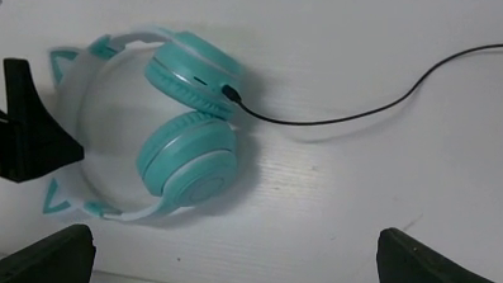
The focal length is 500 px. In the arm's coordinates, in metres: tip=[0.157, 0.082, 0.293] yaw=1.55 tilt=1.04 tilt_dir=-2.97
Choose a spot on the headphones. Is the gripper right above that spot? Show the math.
Headphones: at (184, 119)
Going straight down, the gripper lands at: (353, 239)
Offset right in the image ≈ -0.121 m
Offset up in the image ≈ 0.095 m
Image right, in the arm's axes = (cos(yaw), sin(yaw)) = (cos(1.55), sin(1.55)) = (0.021, 1.000)
Image up, in the arm's axes = (-sin(yaw), cos(yaw)) = (-1.000, 0.021)
Move = offset right × image right + offset up × image up = -0.121 × (0.021, 1.000) + 0.095 × (-1.000, 0.021) = (-0.098, -0.119) m
Goal = tip + move = (0.157, 0.082) + (-0.098, -0.119) = (0.059, -0.037) m
Distance to move = √((-0.098)² + (-0.119)²) = 0.154 m
Lined up (within 0.02 m)? 0.154 ≥ 0.02, so no
